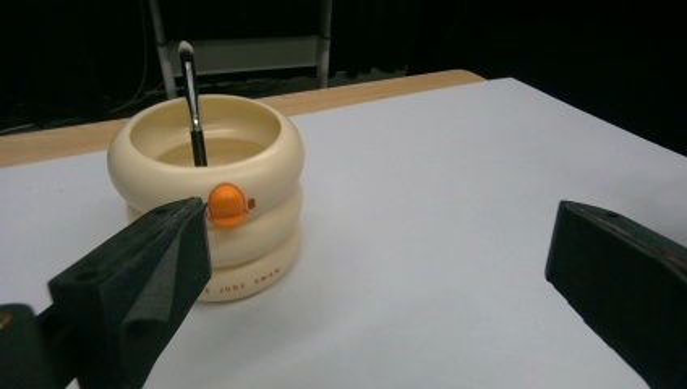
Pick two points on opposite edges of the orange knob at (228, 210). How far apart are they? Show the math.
Physical size ≈ 2.1 cm
Edges: (228, 183), (228, 227)
Size in the image = 227 − 183 = 44 px
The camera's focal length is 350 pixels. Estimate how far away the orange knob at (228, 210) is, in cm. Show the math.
Depth = focal length × physical size / size in the image = 350 × 2.1 / 44 = 16.7 cm
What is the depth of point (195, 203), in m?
0.09
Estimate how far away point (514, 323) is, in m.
0.23
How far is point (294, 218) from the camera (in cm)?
21.2
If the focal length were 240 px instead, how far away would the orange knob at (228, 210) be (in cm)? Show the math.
Depth = focal length × physical size / size in the image = 240 × 2.1 / 44 = 11.5 cm
